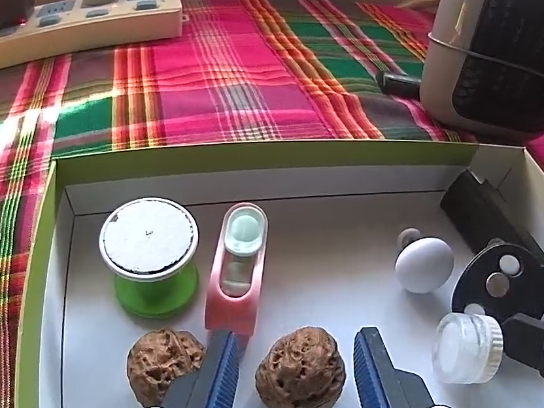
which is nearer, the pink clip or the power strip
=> The pink clip
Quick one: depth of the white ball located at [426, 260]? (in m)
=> 0.157 metres
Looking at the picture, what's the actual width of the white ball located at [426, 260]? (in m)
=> 0.026 metres
